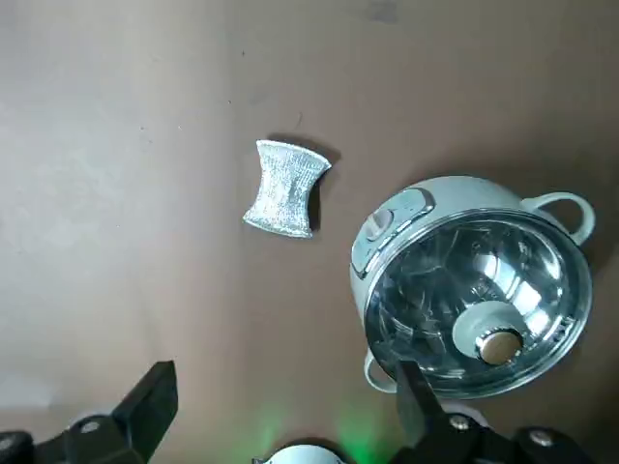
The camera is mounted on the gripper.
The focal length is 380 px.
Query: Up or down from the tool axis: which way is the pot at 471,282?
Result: Down.
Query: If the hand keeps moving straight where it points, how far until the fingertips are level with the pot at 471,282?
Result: 331 millimetres.
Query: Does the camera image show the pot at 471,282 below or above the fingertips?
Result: Above.
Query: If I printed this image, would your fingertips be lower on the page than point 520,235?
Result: Yes.
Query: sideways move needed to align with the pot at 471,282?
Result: 218 millimetres right.
